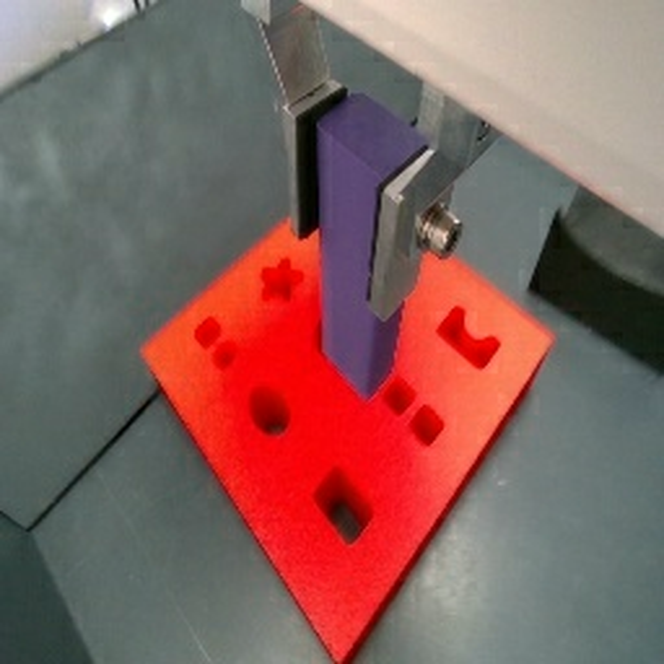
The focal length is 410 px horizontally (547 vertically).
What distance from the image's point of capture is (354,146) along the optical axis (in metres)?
0.125

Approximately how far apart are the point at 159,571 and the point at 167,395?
0.330 feet

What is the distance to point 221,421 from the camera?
29.2cm

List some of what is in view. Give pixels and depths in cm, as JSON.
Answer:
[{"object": "board", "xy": [234, 455], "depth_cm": 28.0}]

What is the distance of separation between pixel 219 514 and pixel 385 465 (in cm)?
13.5

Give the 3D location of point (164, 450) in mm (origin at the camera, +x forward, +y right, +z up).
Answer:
(341, -134, -73)

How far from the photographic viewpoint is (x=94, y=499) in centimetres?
32.6

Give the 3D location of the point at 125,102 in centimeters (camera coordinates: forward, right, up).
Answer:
(34.9, -17.2, 15.1)

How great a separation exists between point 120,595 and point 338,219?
27.3cm

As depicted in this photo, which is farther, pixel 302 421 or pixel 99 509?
pixel 99 509

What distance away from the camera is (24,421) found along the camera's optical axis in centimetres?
31.2

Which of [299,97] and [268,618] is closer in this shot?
[299,97]

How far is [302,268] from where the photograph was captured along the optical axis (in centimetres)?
35.5

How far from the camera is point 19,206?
31.1 cm

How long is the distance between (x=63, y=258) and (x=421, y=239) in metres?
0.320

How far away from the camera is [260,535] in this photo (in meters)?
0.254

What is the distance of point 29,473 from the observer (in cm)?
31.4

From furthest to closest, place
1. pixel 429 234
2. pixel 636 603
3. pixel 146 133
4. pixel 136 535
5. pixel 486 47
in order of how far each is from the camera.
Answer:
pixel 146 133 > pixel 136 535 > pixel 636 603 > pixel 429 234 > pixel 486 47
